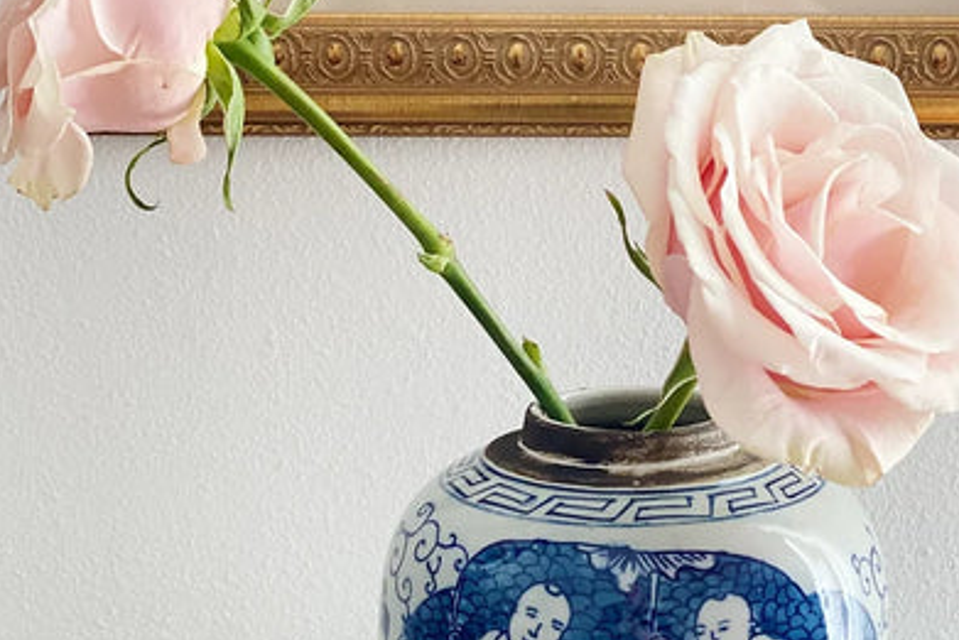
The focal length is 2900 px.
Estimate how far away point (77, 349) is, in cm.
90.3
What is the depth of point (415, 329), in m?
0.902
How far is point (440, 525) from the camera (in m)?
0.739
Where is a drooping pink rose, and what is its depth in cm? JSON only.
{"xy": [817, 248], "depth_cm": 67.3}
